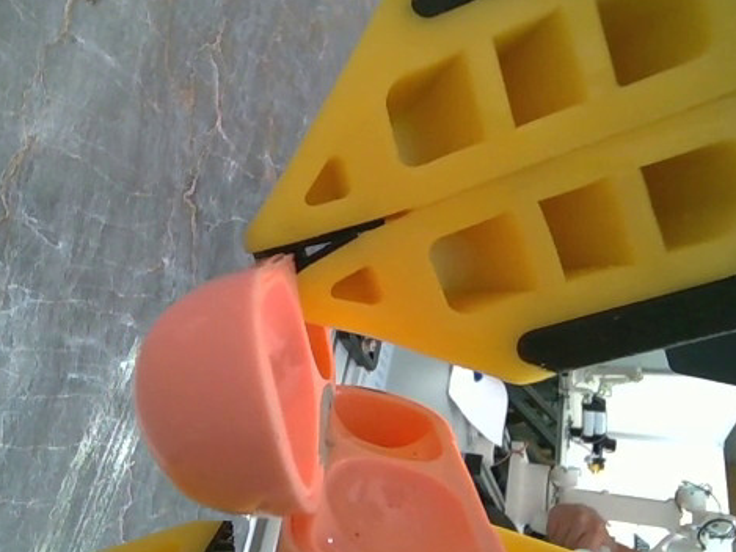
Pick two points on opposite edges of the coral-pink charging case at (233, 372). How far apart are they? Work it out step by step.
Actual span ≈ 2.0 cm
Endpoints: (225, 510), (240, 272)
Apparent span = √((240 − 225)² + (510 − 272)²) = 238 px
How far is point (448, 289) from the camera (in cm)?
8.3
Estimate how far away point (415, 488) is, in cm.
7.0
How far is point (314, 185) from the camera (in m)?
0.076
